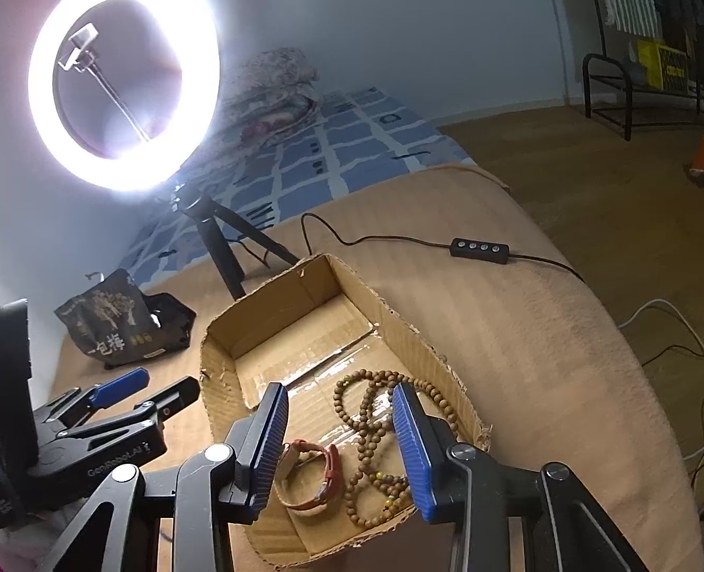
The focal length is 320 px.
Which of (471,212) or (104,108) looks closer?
(104,108)

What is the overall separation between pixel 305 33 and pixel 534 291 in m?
1.442

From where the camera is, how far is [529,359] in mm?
249

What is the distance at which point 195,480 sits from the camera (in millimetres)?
60

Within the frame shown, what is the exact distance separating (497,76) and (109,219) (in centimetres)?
185.1

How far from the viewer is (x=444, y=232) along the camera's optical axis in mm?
402

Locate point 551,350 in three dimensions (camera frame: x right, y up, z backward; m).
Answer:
(0.180, -0.054, -0.247)

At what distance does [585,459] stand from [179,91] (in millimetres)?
456

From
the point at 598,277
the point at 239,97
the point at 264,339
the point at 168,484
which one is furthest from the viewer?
the point at 239,97

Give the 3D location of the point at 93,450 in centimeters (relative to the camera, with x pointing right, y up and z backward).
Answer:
(-12.6, -7.8, -10.4)

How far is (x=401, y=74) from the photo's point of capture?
1.300 m

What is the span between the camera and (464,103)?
1419 mm

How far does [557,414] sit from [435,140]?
0.602 metres

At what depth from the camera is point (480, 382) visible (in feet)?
0.825

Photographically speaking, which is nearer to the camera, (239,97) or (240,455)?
(240,455)

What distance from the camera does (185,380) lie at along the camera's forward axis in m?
0.190

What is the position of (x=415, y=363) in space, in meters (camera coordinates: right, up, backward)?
(0.052, -0.063, -0.255)

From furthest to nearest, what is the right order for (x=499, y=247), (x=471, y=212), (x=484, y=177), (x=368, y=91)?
(x=368, y=91)
(x=484, y=177)
(x=471, y=212)
(x=499, y=247)

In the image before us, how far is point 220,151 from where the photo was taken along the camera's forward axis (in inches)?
38.52

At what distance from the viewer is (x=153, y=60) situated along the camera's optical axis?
0.197 metres

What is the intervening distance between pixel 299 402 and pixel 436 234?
0.862 ft

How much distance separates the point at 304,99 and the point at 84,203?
78.5cm

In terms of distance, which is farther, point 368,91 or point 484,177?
point 368,91
